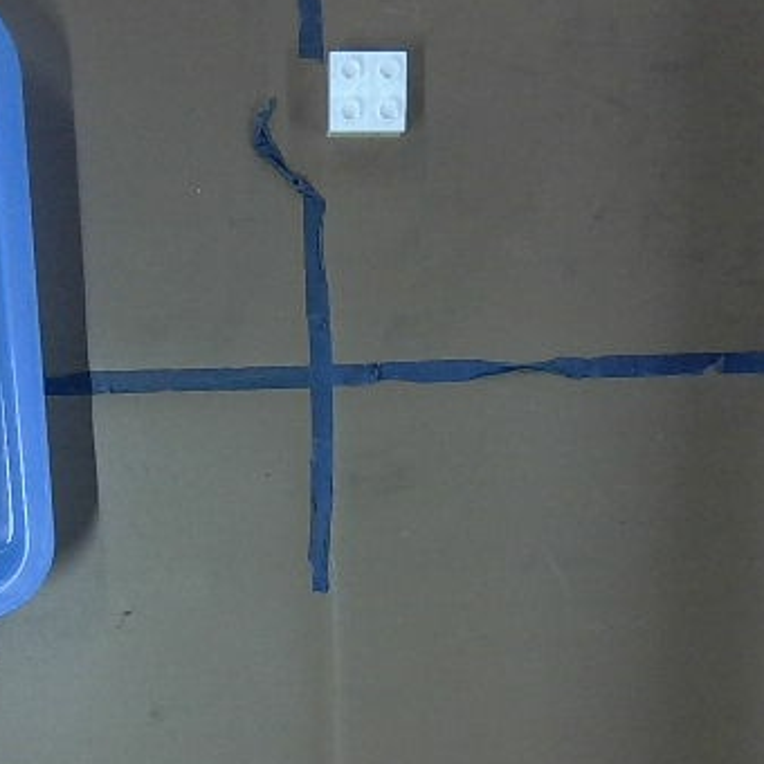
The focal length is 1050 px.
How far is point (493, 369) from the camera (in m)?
0.473
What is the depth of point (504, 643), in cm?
50.1
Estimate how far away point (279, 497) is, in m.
0.485
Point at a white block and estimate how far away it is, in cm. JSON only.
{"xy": [367, 79], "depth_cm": 42.8}
